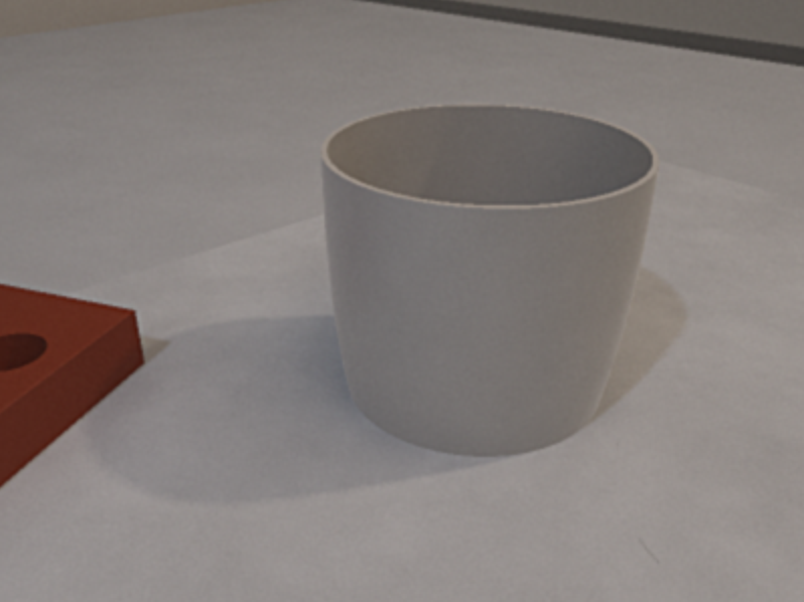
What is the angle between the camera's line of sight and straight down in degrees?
62
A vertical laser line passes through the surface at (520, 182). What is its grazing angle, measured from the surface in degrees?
2
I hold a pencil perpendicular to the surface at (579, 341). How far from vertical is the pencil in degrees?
86
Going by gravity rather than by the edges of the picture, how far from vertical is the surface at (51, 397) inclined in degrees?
0
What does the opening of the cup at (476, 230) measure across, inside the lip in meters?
0.093
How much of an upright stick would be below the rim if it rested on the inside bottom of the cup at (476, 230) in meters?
0.076
